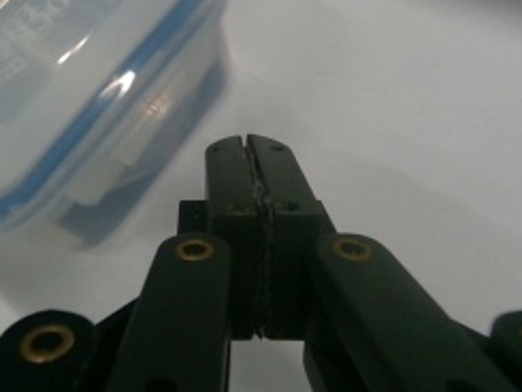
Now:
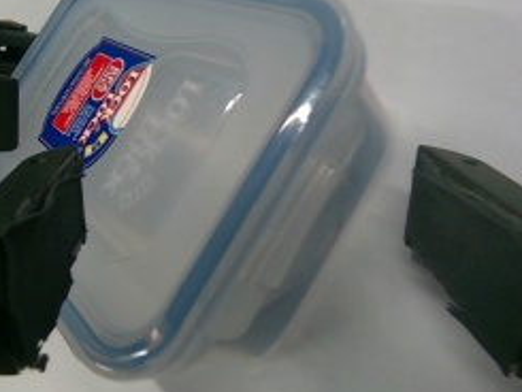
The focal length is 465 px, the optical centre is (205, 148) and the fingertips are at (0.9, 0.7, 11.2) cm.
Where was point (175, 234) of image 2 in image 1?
[44, 109]
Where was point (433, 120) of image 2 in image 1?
[263, 71]
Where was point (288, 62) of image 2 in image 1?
out of view
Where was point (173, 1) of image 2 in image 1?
out of view
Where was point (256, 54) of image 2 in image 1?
out of view
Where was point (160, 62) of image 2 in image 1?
out of view
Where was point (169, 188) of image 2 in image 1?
[41, 71]
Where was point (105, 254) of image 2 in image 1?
out of view
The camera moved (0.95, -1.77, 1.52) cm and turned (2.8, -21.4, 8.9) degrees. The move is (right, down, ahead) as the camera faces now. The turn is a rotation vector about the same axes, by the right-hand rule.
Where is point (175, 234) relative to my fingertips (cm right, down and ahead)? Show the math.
Match in image 1: (44, 109)
Lens distortion: small
With the camera's turn undone = (44, 109) rotated by (-2.8, 21.4, -8.9) degrees = (221, 144)
Disparity in y = 144 − 234 = -90 px
Pixels from centre = 144 − 148 = -4 px
Depth = (focal length × move down − pixels from centre × move ahead) ÷ disparity = (465 × (-1.77) − (-4) × 1.52) ÷ (-90) = (-823.05 − (-6.08)) ÷ (-90) = -816.97 ÷ (-90) = 9.1 cm
Right of the camera = (x − centre x) × depth ÷ focal length = (175 − 205) × 9.1 ÷ 465 = -0.6 cm
Down from the camera = (y − centre y) × depth ÷ focal length = (234 − 148) × 9.1 ÷ 465 = 1.7 cm
From the fingertips = (right, down, depth) − fingertips = (-0.6, 1.7, 9.1) − (0.9, 0.7, 11.2) = (-1.5, 1.0, -2.1) cm
Would closing now pinch that exact spot? yes
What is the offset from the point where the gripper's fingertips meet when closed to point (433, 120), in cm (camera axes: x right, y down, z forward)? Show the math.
Match in image 1: (263, 71)
Lens distortion: small
With the camera's turn undone = (263, 71) rotated by (-2.8, 21.4, -8.9) degrees = (442, 63)
Disparity in y = 63 − 120 = -57 px
Pixels from centre = 63 − 148 = -85 px
Depth = (focal length × move down − pixels from centre × move ahead) ÷ disparity = (465 × (-1.77) − (-85) × 1.52) ÷ (-57) = (-823.05 − (-129.2)) ÷ (-57) = -693.85 ÷ (-57) = 12.2 cm
Right of the camera = (x − centre x) × depth ÷ focal length = (433 − 205) × 12.2 ÷ 465 = 6.0 cm
Down from the camera = (y − centre y) × depth ÷ focal length = (120 − 148) × 12.2 ÷ 465 = -0.7 cm
From the fingertips = (right, down, depth) − fingertips = (6.0, -0.7, 12.2) − (0.9, 0.7, 11.2) = (5.1, -1.4, 1.0) cm
Would closing now pinch that exact spot? no
